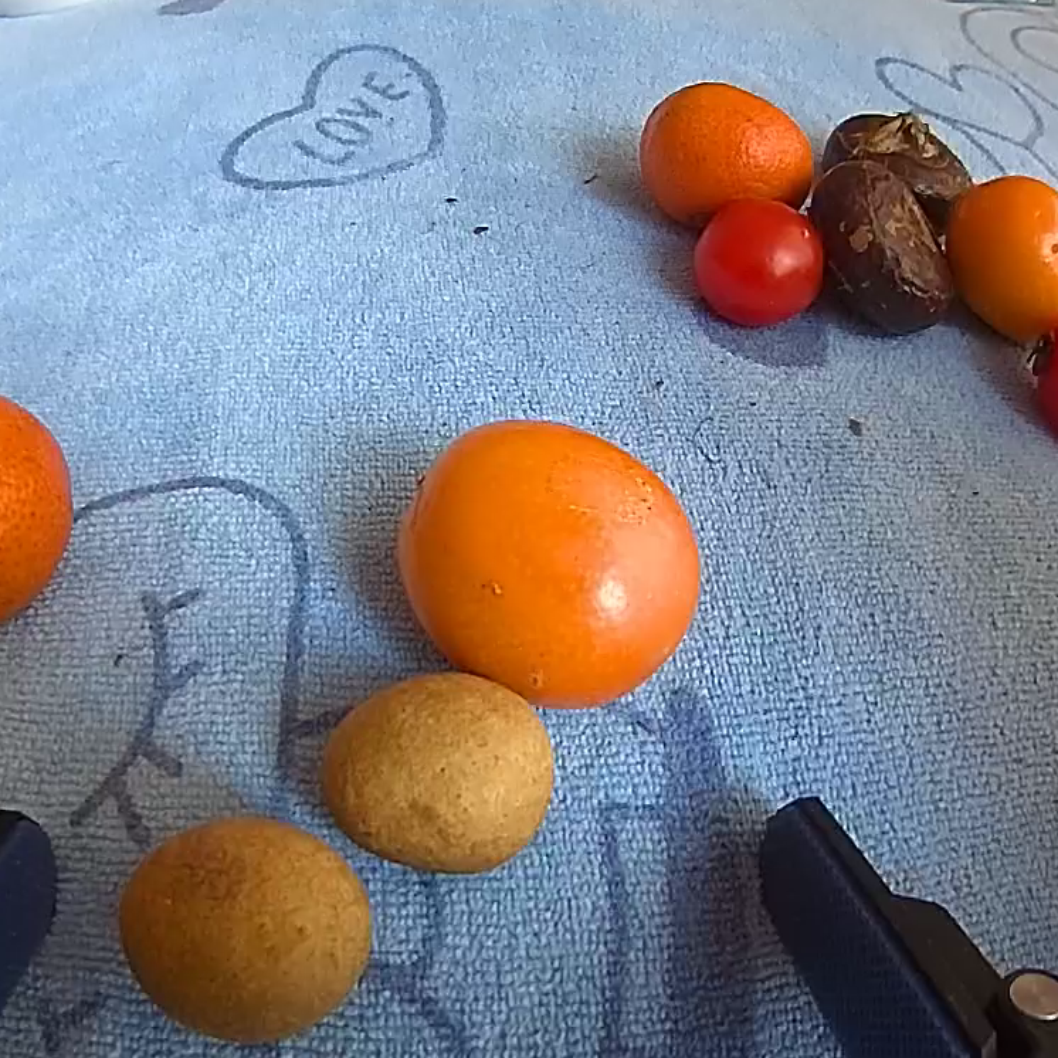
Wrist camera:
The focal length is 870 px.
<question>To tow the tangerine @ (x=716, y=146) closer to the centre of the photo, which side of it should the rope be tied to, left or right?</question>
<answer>left</answer>
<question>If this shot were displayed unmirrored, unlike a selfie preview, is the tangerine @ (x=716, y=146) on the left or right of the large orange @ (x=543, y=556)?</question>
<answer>right</answer>
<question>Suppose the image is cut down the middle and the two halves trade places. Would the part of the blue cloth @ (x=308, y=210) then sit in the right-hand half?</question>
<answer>yes</answer>
